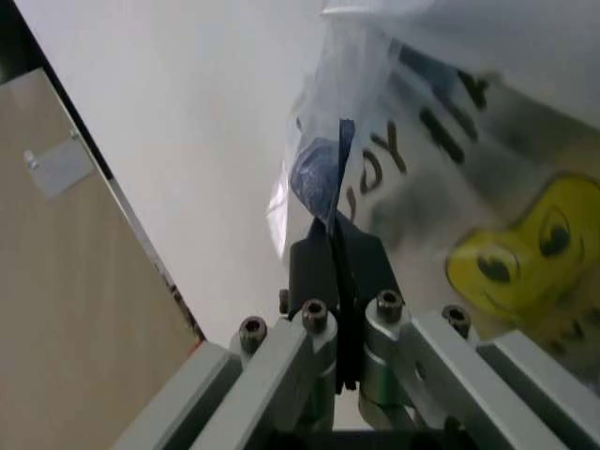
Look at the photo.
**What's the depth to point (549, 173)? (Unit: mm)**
187 millimetres.

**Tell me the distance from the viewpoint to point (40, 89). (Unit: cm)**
170.1 centimetres.

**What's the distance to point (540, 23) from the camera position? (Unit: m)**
0.165 metres.

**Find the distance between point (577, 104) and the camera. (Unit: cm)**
16.5 centimetres.

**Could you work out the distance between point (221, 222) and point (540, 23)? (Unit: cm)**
47.3 centimetres.

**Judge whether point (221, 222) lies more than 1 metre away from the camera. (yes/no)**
No.

